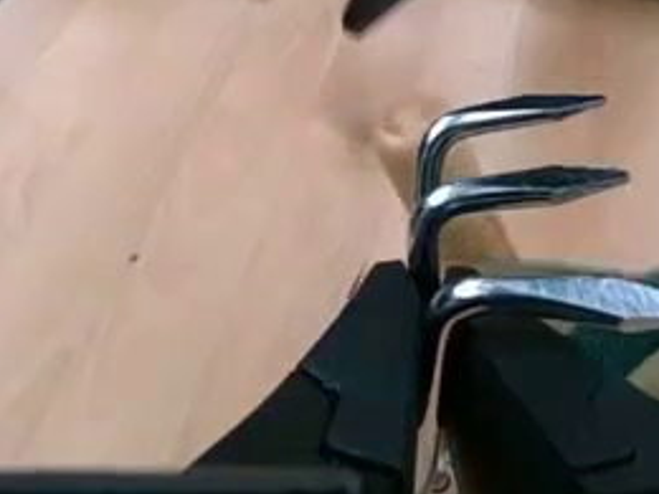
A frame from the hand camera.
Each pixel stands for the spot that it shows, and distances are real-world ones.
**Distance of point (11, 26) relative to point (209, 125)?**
About 0.130 m apart.

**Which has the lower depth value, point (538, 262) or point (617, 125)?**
Point (538, 262).

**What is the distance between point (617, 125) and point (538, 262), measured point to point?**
Approximately 0.105 m.

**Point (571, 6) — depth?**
That's 0.467 m.

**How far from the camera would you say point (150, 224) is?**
Close to 0.345 m.

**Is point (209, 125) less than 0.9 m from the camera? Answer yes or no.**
Yes.

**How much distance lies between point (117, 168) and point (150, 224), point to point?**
Somewhere around 0.037 m.

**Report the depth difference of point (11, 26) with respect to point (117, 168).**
Point (11, 26) is farther by 0.060 m.

